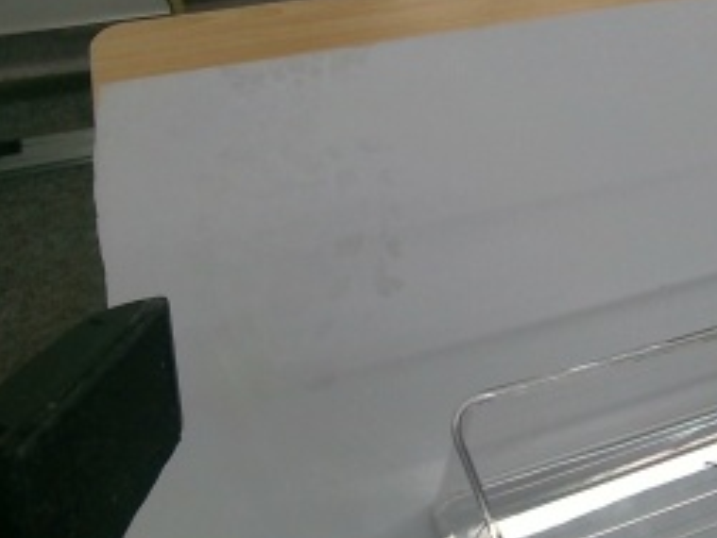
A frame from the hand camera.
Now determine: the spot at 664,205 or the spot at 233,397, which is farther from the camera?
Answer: the spot at 664,205
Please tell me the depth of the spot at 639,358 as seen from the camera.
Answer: 25.4cm.
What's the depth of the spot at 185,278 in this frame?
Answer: About 28.0cm from the camera.
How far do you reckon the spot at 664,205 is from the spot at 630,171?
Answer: Roughly 2.7cm.
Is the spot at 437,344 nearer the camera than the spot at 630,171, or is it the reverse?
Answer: The spot at 437,344 is closer to the camera.
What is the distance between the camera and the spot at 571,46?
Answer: Approximately 39.2cm.
